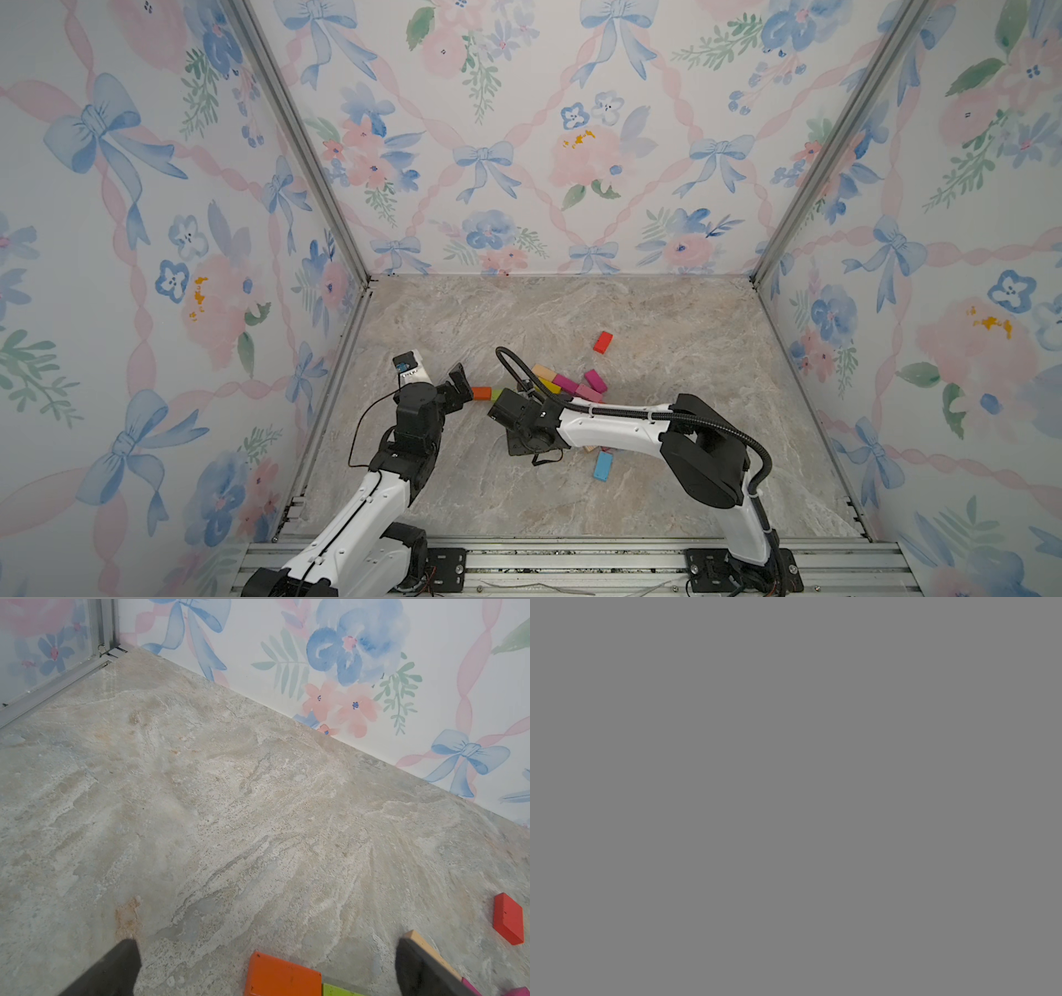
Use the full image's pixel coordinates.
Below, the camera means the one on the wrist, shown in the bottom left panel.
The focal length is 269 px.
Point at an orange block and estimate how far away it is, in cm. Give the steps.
Pixel: (282, 983)
Edge pixels: (247, 973), (322, 995)
Span in pixels = √((322 − 247)² + (995 − 973)²) = 78 px
Physical span ≈ 6.3 cm
Distance = focal length × physical span / span in pixels = 269 × 6.3 / 78 = 21.7 cm
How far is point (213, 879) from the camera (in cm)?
25.7
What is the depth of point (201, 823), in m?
0.290
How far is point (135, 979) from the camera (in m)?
0.092
